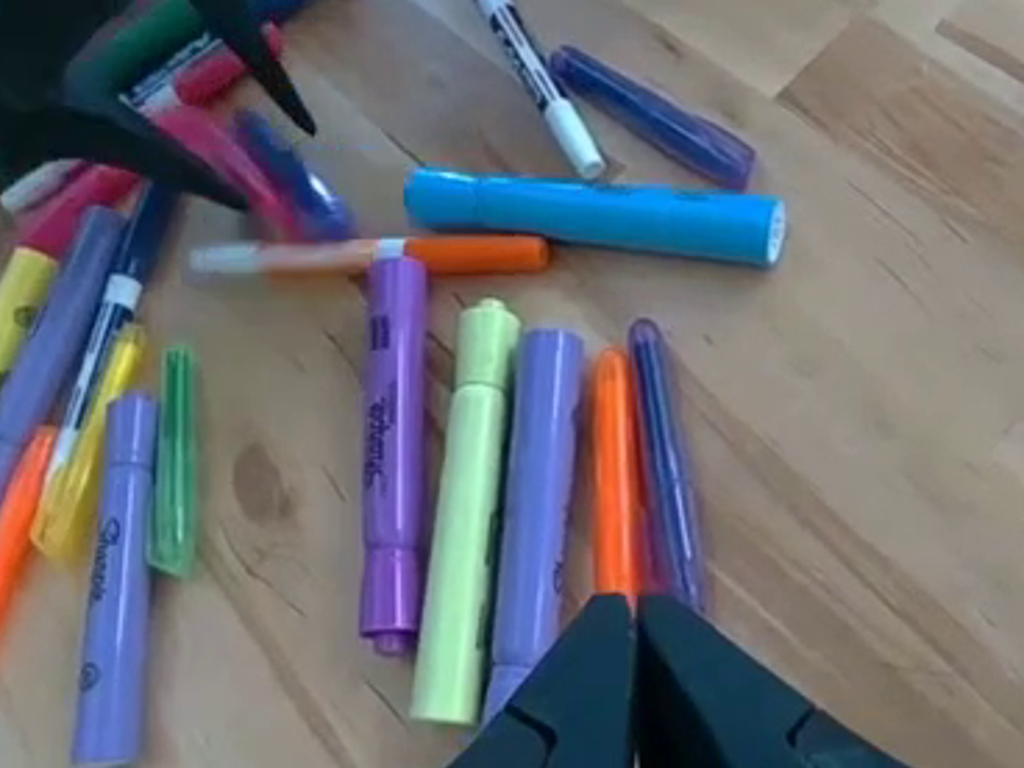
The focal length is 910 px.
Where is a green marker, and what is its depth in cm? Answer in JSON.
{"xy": [460, 571], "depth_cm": 23.9}
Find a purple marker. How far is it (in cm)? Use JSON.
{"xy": [112, 649], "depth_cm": 26.8}
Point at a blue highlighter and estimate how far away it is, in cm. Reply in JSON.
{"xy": [688, 224], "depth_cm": 25.1}
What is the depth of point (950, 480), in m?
0.222
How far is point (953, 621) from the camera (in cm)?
21.2
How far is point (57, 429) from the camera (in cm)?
31.5
